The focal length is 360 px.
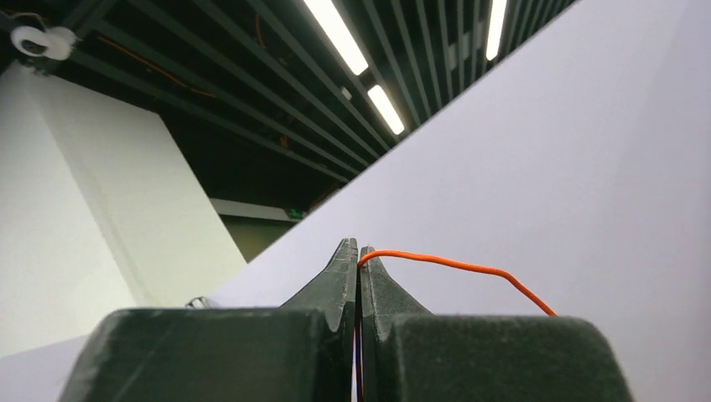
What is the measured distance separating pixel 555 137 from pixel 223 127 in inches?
76.30

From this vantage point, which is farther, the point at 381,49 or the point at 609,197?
the point at 381,49

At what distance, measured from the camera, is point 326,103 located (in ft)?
8.586

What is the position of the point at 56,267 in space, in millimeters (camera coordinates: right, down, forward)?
(-881, 182, 1032)

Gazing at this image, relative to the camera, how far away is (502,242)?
0.619 metres

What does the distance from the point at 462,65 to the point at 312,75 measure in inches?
64.45

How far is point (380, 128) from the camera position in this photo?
335.2 centimetres

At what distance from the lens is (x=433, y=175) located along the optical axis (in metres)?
0.657

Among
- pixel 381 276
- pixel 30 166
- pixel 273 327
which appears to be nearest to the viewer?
pixel 273 327

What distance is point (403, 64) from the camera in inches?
113.08

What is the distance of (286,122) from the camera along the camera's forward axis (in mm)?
2528

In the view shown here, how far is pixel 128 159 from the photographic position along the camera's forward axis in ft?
4.417

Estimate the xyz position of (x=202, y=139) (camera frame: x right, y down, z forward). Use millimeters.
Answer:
(-947, -388, 2142)

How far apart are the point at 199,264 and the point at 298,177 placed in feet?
6.580

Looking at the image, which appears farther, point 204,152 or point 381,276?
point 204,152

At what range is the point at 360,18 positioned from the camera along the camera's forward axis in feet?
7.210

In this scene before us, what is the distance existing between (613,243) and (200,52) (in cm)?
177.7
